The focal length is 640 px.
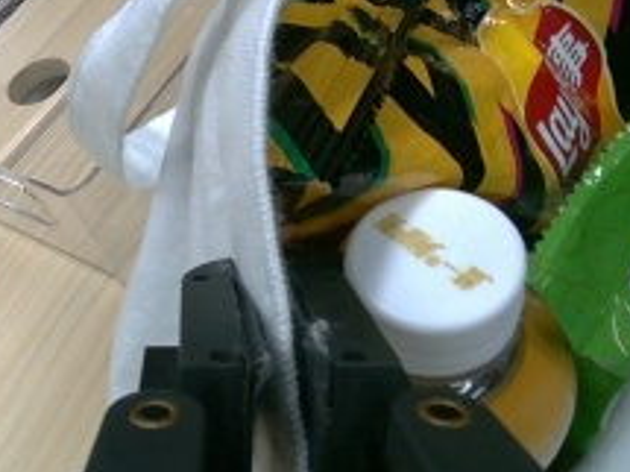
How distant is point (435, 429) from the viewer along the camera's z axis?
7.0 cm

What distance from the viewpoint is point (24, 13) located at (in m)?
0.492

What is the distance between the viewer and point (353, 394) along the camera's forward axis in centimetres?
7.8

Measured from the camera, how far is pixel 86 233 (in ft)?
0.958

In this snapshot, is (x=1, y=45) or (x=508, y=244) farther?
(x=1, y=45)

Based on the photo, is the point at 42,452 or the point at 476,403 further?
the point at 42,452

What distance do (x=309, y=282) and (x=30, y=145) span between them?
0.357 m

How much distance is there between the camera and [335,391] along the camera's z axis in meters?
0.078

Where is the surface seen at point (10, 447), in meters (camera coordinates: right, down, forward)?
(-0.143, 0.100, 0.278)

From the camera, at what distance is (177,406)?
0.070m

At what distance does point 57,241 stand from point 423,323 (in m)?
0.281

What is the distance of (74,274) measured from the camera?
0.334 metres

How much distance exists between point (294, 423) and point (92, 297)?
263mm

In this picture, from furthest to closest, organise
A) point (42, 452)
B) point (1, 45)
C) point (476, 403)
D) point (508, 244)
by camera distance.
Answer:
point (1, 45), point (42, 452), point (508, 244), point (476, 403)

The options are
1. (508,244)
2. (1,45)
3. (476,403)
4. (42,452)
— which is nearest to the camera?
(476,403)

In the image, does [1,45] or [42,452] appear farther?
[1,45]

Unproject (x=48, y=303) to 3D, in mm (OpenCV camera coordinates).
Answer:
(-143, 36, 324)

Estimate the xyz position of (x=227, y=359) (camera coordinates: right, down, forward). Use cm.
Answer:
(-1.1, 1.6, 7.9)

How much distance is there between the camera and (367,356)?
8.1 centimetres

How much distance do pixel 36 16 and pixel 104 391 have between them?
0.342m

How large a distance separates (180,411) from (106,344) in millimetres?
255

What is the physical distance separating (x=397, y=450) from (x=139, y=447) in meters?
0.028

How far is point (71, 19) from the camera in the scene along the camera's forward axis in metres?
0.478
